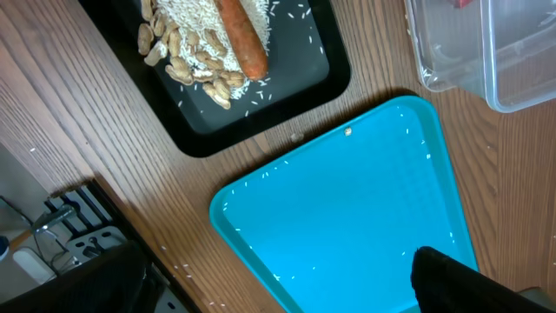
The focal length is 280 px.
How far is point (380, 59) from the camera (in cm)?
30.4
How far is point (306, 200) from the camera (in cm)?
37.2
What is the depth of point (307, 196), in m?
0.369
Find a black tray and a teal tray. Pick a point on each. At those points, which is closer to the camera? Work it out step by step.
Black tray: pixel (309, 73), depth ≈ 30.0 cm
Teal tray: pixel (325, 220), depth ≈ 39.1 cm
Compare the depths: 30.0 < 39.1
Closer to the camera: black tray
